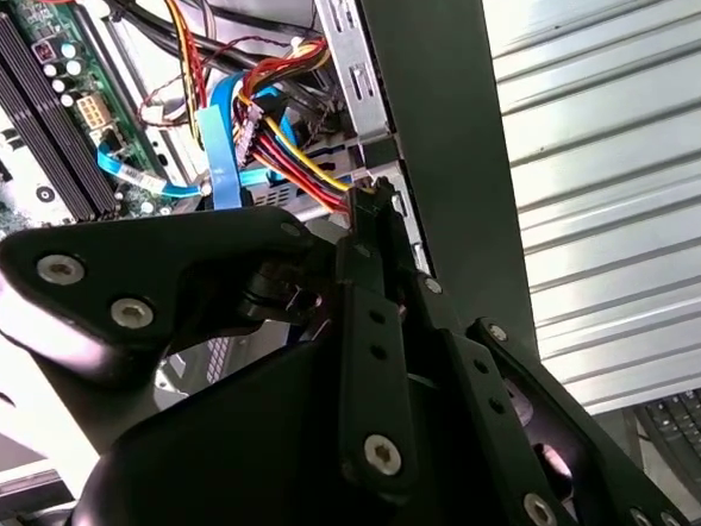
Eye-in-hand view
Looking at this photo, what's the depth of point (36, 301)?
approx. 65 mm

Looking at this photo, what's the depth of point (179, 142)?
approx. 315 mm

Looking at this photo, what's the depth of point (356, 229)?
approx. 133 mm

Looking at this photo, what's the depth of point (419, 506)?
approx. 70 mm

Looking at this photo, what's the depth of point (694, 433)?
approx. 600 mm

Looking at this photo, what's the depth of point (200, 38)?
approx. 242 mm

